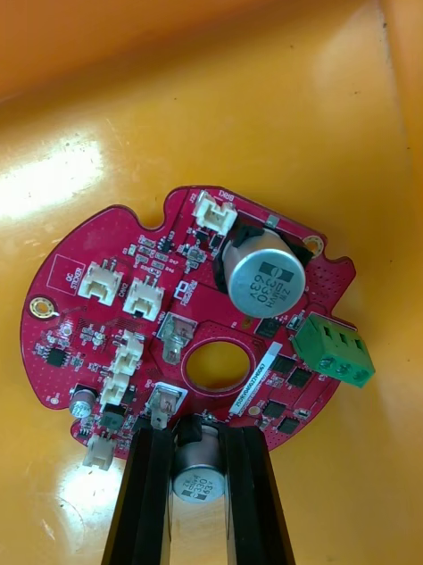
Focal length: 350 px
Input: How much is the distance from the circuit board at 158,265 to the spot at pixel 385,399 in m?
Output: 0.086
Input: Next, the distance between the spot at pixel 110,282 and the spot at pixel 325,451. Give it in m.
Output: 0.091
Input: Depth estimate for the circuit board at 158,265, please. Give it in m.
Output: 0.092
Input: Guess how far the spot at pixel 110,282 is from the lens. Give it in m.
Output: 0.088
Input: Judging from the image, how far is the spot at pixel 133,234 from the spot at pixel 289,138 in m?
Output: 0.049
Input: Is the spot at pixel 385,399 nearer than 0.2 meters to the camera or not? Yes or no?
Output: Yes.
